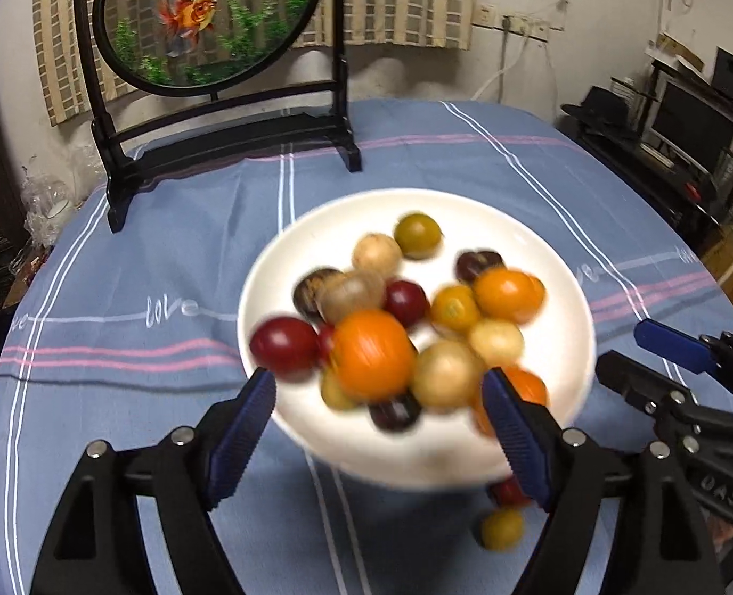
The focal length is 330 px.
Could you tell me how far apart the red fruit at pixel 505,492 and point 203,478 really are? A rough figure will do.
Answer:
157 mm
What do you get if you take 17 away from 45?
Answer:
It's 28
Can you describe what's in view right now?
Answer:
A white plate of assorted round fruits sits on a table with a blue cloth, with black gripper fingers in front and a black-framed round ornament behind it.
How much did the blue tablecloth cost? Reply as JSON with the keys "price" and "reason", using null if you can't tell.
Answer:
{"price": null, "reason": "The price of the tablecloth can't be told from the photo."}
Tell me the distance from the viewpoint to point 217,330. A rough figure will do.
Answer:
231 mm
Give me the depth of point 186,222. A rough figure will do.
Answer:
324 mm
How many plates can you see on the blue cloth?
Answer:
Just one
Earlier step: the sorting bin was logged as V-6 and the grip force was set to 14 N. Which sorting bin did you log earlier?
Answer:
The sorting bin was logged as V-6.
